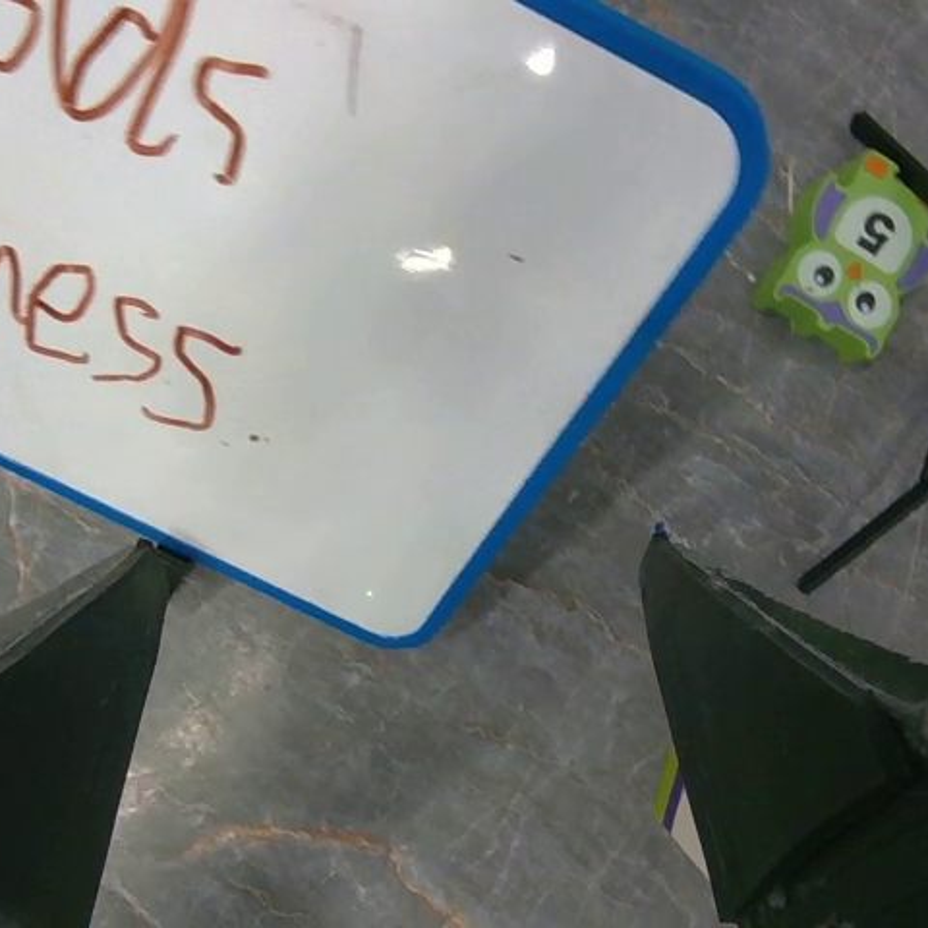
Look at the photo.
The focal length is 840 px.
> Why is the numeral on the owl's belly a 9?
The numeral on the owl's belly is a 5, not a 9.
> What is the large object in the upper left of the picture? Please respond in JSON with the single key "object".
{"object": "whiteboard"}
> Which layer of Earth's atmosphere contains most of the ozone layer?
The stratosphere
> How far must the arm move sideways so the gripper is aligned with the whiteboard @ (x=430, y=406), in millimeters? Answer in JSON. Use signs: + is left.
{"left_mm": -6}
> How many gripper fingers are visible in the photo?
Two
